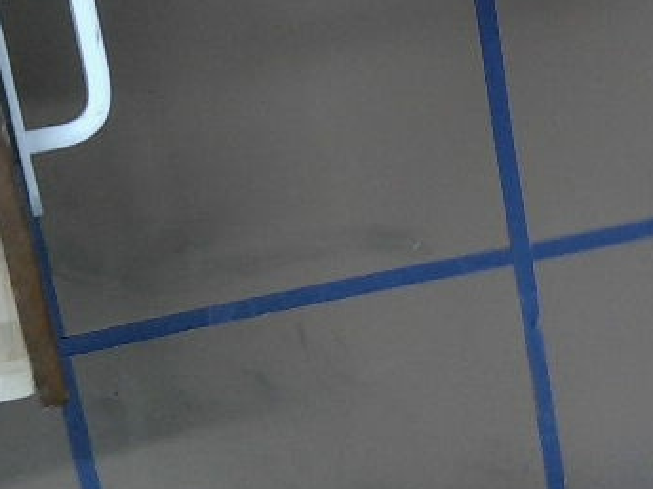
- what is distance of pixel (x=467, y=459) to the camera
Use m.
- 0.483 meters
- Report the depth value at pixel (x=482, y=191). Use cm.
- 45.9 centimeters
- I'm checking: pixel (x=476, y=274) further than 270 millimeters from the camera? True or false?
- true
